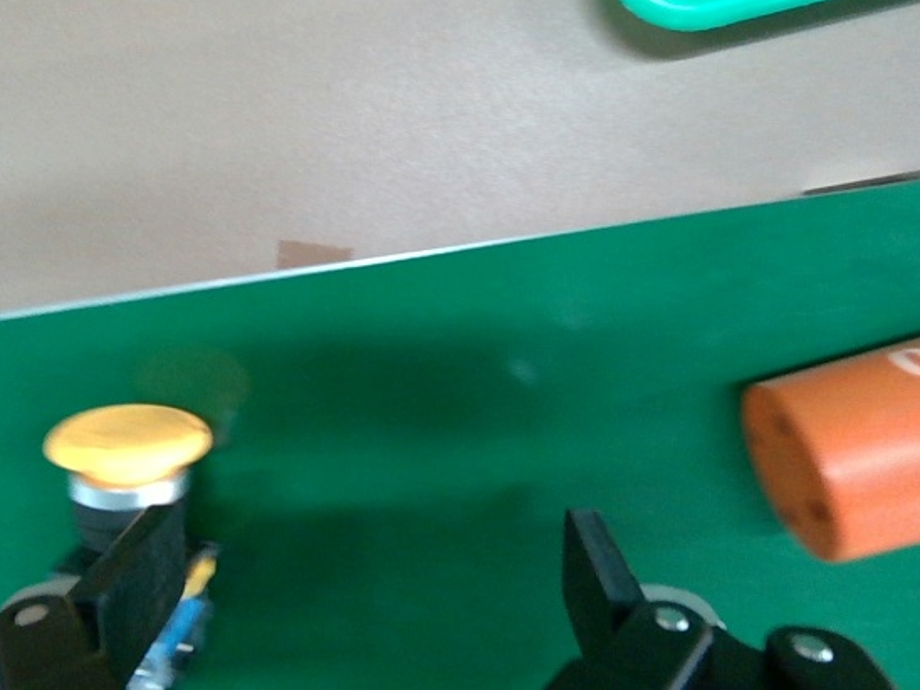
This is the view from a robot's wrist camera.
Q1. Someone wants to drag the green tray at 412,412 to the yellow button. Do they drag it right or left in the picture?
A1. left

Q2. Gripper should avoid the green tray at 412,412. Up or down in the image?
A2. down

